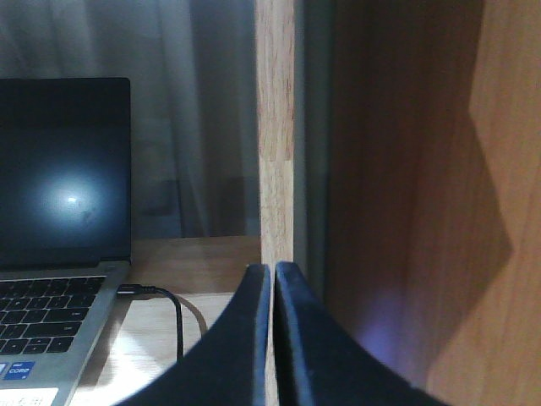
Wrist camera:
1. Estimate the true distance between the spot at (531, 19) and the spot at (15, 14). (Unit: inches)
About 23 inches.
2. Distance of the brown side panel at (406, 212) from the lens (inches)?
About 18 inches.
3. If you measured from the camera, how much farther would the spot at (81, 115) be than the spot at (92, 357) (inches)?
About 5 inches.
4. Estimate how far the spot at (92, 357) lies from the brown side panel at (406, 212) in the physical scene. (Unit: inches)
About 13 inches.
